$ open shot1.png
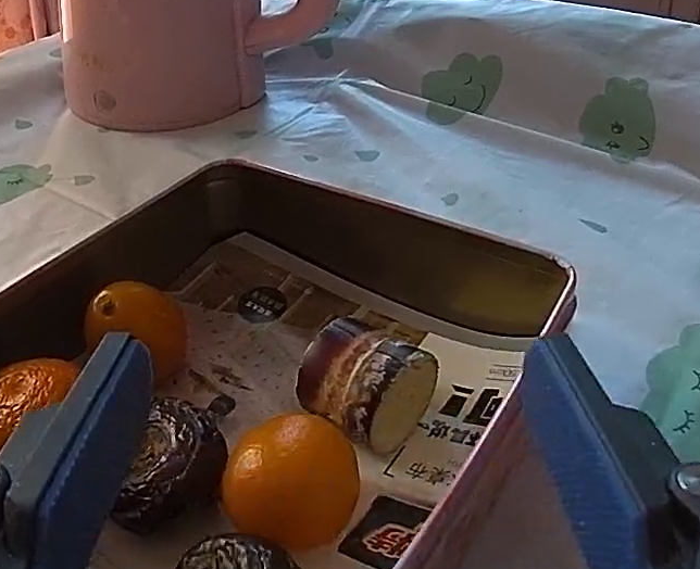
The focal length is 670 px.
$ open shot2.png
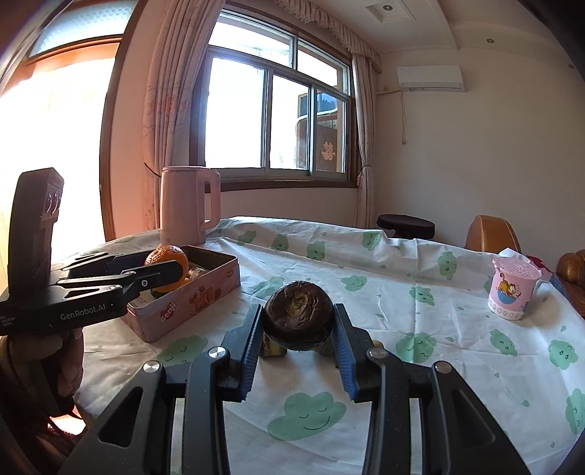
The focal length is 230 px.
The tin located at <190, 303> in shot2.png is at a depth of 271 mm.
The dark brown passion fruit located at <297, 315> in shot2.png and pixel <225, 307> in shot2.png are 227 mm apart.
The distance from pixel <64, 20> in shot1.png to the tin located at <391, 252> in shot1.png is 283 mm.
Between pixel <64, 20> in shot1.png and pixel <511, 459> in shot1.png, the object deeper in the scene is pixel <64, 20> in shot1.png.
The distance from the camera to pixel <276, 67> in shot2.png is 1354 mm.
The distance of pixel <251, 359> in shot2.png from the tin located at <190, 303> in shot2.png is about 226 mm.
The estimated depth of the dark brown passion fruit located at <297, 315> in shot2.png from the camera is 105 mm.
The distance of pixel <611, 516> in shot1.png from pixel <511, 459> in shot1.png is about 104 mm.
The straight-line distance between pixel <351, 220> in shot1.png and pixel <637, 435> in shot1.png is 170 mm.
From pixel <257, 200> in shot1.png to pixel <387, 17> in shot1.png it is 212 mm.
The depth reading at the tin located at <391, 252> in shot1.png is 241 mm.
